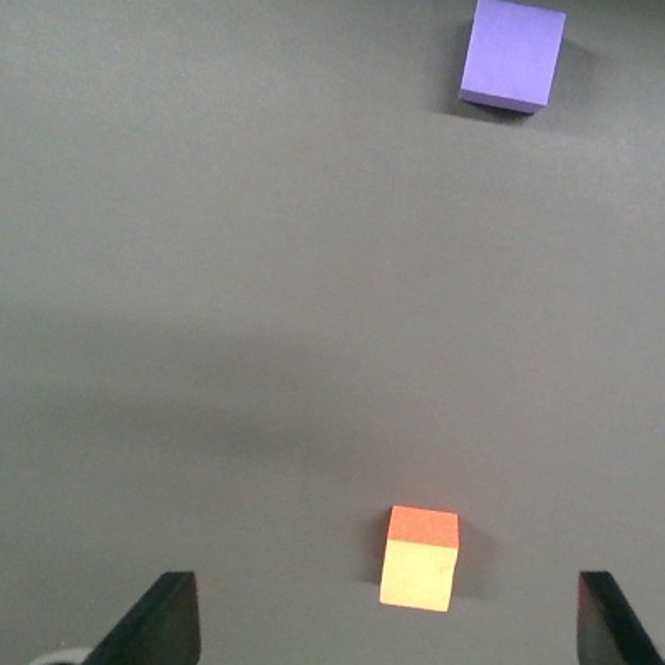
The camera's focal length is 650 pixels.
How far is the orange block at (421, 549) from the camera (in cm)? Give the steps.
Real size ≈ 8.4 cm
Endpoints: (413, 608), (427, 510)
Size in pixels = √((427 - 413)² + (608 - 510)²) = 99 px
Distance = focal length · real size / size in pixels = 650 · 8.4 / 99 = 55.2 cm
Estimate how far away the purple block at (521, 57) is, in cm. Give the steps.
Real size ≈ 6.0 cm
Endpoints: (470, 47), (555, 65)
Size in pixels = √((555 - 470)² + (65 - 47)²) = 87 px
Distance = focal length · real size / size in pixels = 650 · 6.0 / 87 = 44.8 cm
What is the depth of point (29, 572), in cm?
62.9
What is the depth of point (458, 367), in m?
0.56
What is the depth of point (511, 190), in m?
0.52
